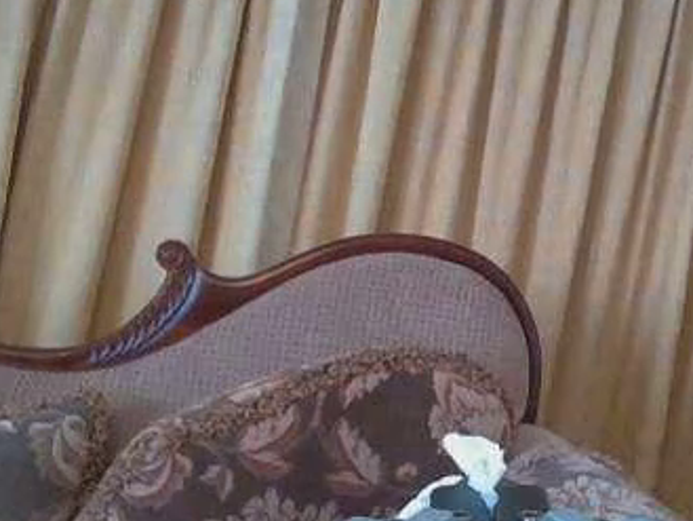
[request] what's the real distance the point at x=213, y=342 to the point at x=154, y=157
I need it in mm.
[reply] Roughly 735 millimetres in a straight line.
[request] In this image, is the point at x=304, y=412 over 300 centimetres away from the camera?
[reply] no
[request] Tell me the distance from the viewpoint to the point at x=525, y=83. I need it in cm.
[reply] The camera is 234.3 centimetres from the point at x=525, y=83.
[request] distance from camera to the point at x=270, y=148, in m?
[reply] 2.220 metres or so.
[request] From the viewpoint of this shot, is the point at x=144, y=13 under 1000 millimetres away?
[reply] no
